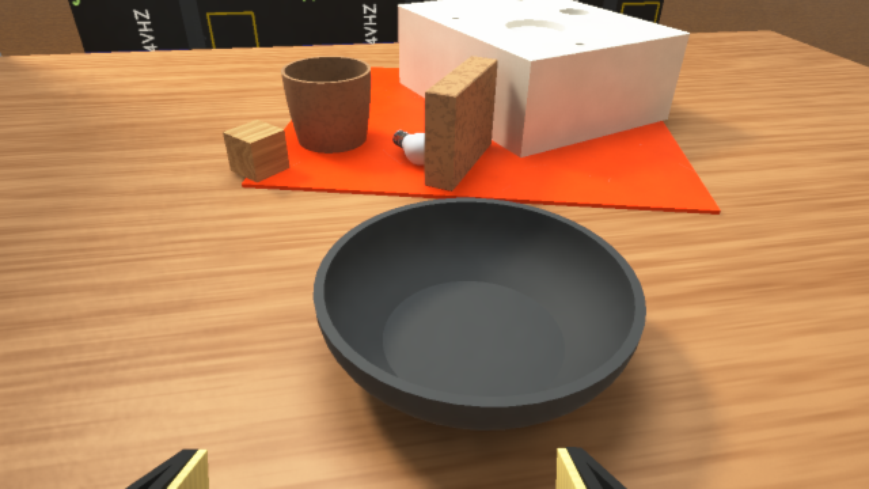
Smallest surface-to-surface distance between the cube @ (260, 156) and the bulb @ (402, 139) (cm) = 7.5
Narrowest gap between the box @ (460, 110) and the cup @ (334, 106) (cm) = 6.3
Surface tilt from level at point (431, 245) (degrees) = 52
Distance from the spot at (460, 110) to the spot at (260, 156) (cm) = 13.6
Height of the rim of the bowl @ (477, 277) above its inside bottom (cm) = 3.4
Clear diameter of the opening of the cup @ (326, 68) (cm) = 5.9
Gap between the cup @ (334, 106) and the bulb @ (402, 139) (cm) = 2.6
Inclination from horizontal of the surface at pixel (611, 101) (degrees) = 90
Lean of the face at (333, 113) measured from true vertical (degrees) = 6
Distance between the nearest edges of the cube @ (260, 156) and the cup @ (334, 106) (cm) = 2.4
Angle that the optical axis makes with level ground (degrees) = 34
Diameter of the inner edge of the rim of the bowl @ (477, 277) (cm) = 12.9
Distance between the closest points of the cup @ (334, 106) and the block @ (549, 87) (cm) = 7.6
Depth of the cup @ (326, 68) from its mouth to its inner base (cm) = 4.6
